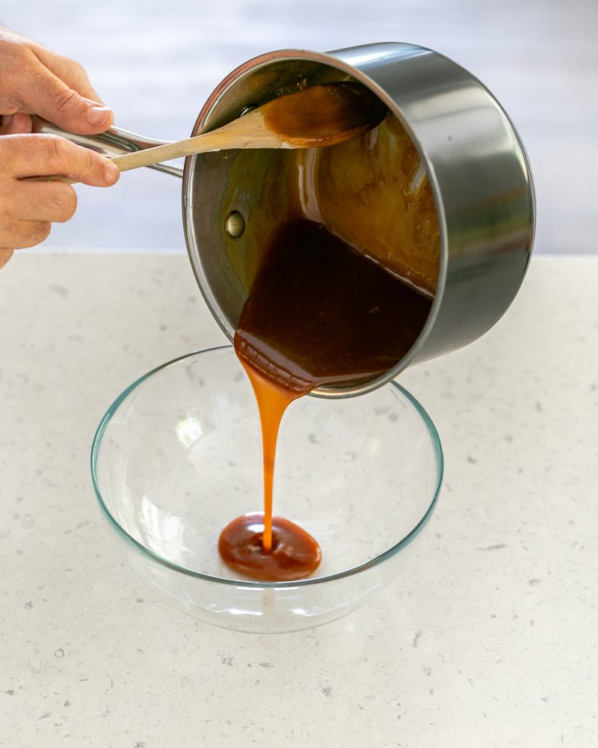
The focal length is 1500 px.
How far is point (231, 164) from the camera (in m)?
0.824
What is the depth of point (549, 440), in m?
0.929
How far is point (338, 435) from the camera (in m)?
0.926
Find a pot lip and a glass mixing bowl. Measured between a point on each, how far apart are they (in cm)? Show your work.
Pot lip: pixel (418, 146), depth ≈ 69.3 cm
Glass mixing bowl: pixel (220, 481), depth ≈ 91.4 cm
Difference in the image plane ≈ 19.9 cm
Depth difference = 91.4 - 69.3 = 22.1 cm
Total distance = sqrt(difference in the image plane^2 + depth difference^2) = sqrt(19.9^2 + 22.1^2) = 29.7 cm
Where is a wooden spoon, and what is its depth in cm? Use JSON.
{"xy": [274, 126], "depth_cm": 77.3}
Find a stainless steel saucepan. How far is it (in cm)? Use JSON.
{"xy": [445, 155], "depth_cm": 69.8}
